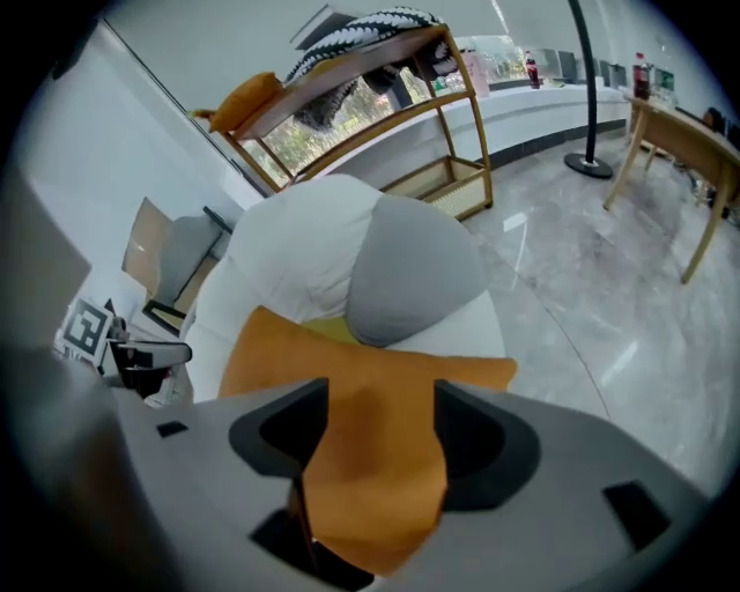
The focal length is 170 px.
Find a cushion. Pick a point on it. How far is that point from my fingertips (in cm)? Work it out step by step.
Where the fingertips would meet: at (365, 380), depth ~ 10.7 cm
Cushion: at (391, 303), depth ~ 31.6 cm
Ahead = object depth - fingertip depth = 31.6 - 10.7 = 20.9 cm
Right of the fingertips ~ 3.5 cm
Down from the fingertips ~ -4.3 cm
Straight-line distance = sqrt(ahead**2 + right**2 + down**2) = sqrt(20.9**2 + 3.5**2 + (-4.3)**2) = 21.6 cm
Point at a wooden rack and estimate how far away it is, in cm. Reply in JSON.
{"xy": [453, 184], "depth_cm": 51.0}
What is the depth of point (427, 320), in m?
0.284
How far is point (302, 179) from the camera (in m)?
0.406
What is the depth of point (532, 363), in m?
0.311
